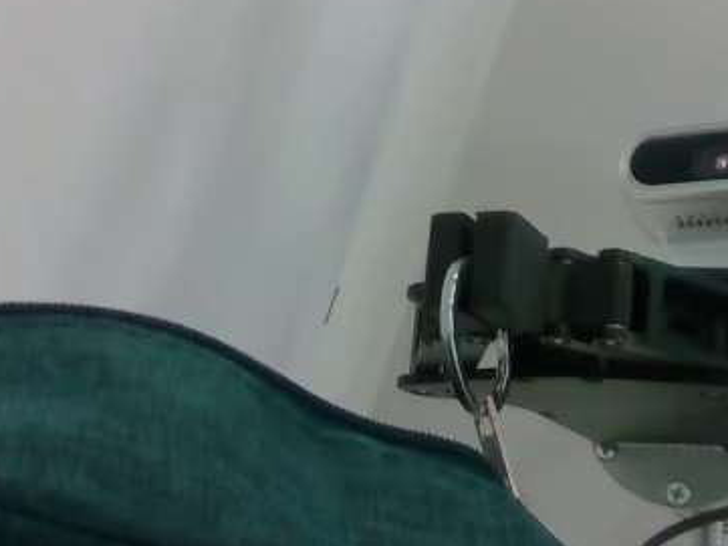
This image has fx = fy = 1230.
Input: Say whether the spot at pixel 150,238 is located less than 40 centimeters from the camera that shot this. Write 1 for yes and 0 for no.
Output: 0
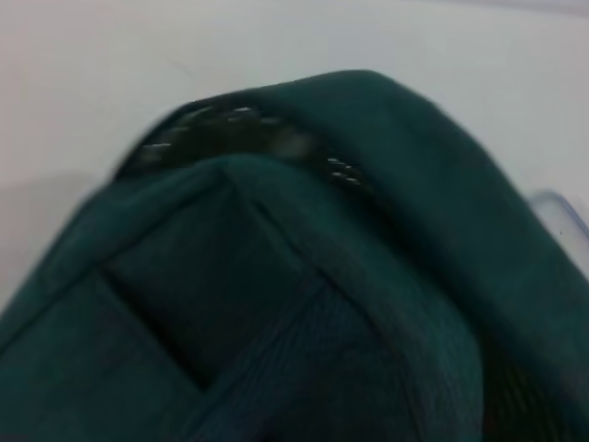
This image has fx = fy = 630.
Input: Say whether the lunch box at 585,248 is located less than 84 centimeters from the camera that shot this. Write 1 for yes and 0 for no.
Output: 1
